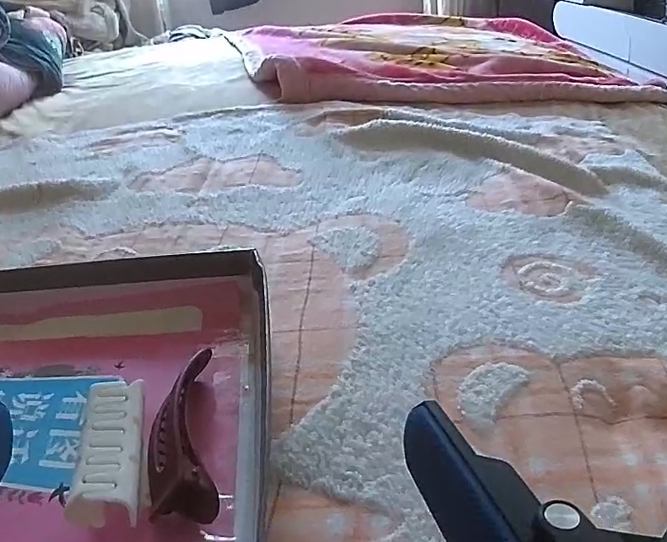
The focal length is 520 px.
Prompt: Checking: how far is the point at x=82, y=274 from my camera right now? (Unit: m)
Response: 0.321 m

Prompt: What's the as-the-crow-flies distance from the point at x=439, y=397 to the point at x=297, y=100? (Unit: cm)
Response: 55.4 cm

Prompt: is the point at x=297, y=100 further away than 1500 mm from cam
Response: no

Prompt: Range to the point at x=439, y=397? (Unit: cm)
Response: 26.7 cm

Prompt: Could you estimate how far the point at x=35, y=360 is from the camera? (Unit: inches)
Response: 11.2 in

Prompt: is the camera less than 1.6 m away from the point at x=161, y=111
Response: yes

